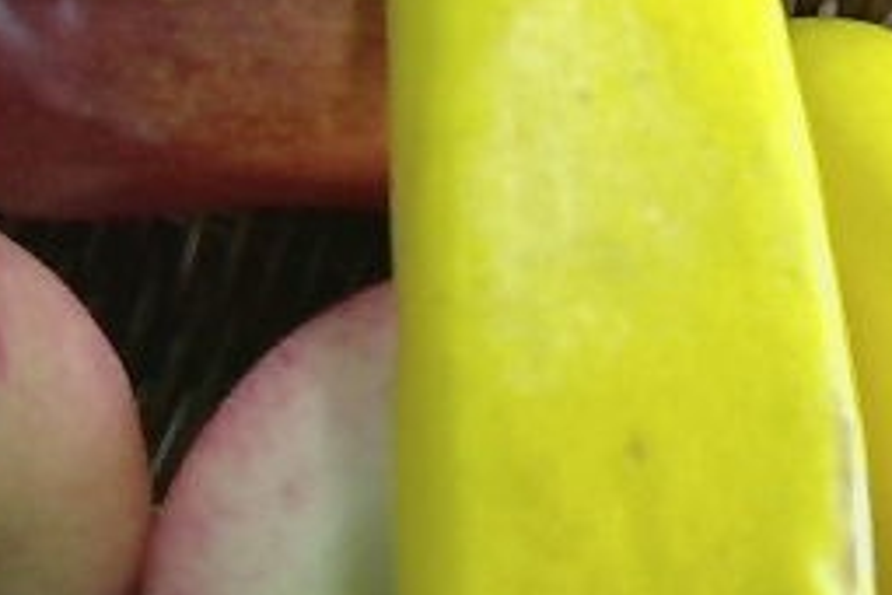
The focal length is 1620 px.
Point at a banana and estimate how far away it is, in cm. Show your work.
Location: (631, 481)
Opposite edges: (404, 319), (833, 284)
Apparent span = sqrt((833 - 404)^2 + (319 - 284)^2) = 430 px
Physical span: about 3.1 cm
Distance from the camera = focal length * physical span / apparent span = 1620 * 3.1 / 430 = 11.7 cm
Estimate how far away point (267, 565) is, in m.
0.155
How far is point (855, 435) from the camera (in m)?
0.112
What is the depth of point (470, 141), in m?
0.120
